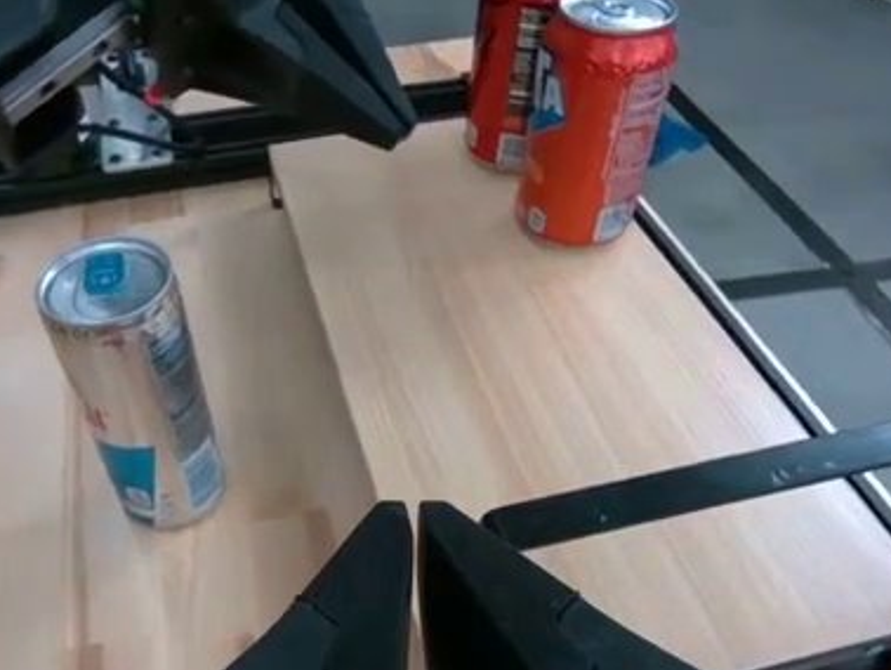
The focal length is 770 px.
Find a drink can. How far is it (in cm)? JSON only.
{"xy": [109, 293], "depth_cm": 28.2}
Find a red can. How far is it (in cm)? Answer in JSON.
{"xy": [606, 57], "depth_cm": 35.0}
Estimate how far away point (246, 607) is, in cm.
34.1
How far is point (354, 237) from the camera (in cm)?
44.7
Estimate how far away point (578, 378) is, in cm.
36.6
